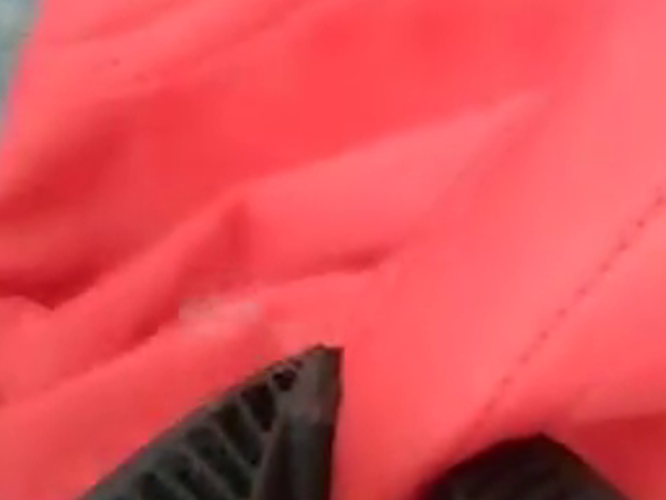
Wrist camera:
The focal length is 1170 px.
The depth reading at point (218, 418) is 5in.
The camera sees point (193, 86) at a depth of 7in.
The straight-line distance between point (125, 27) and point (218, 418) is 3in.
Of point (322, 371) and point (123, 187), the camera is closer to point (322, 371).
